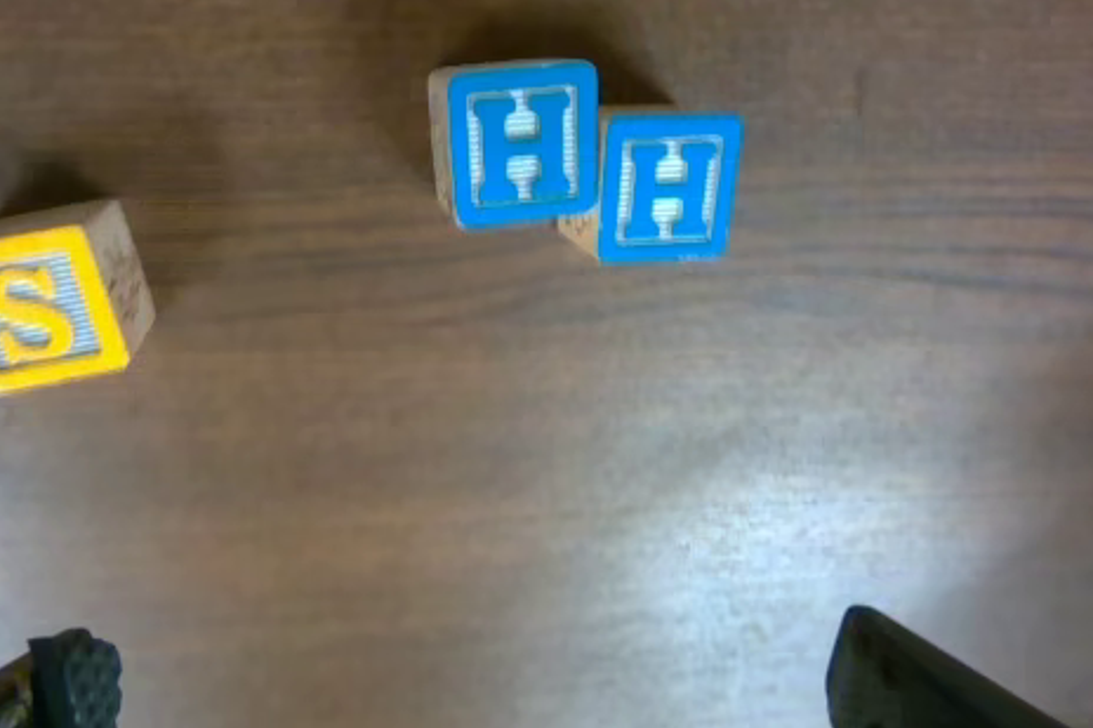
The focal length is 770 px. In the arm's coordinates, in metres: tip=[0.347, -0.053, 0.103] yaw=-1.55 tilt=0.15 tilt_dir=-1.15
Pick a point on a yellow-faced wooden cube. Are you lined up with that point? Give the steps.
Yellow-faced wooden cube: at (41, 290)
Spot straight below the gripper: (383, 358)
Error right in the image ~ -0.069 m
Error up in the image ~ 0.028 m
Image right, in the arm's axes = (cos(yaw), sin(yaw)) = (cos(-1.55), sin(-1.55)) = (0.021, -1.000)
Image up, in the arm's axes = (-sin(yaw), cos(yaw)) = (1.000, 0.021)
Move = error right * image right + error up * image up = -0.069 * (0.021, -1.000) + 0.028 * (1.000, 0.021) = (0.027, 0.070) m
Target = tip + move = (0.347, -0.053) + (0.027, 0.070) = (0.374, 0.017) m
Length of the move = sqrt(0.027**2 + 0.070**2) = 0.075 m
Lined up (within 0.02 m)? 0.075 >= 0.02, so no
